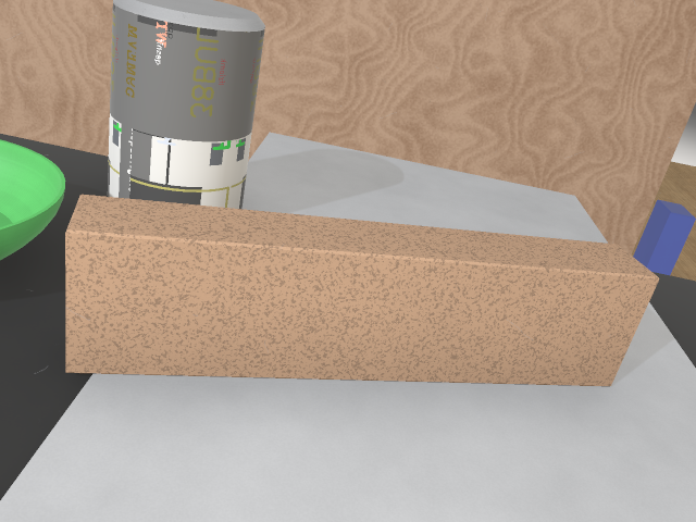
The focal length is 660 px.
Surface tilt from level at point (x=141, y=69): 90°
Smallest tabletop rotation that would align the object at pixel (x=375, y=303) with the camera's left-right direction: 12°
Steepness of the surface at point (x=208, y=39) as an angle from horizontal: 90°
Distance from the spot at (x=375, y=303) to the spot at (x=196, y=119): 14.0 centimetres
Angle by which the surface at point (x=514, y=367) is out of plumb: 0°
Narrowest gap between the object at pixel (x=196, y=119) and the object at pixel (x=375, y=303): 8.9 centimetres
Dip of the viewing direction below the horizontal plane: 26°
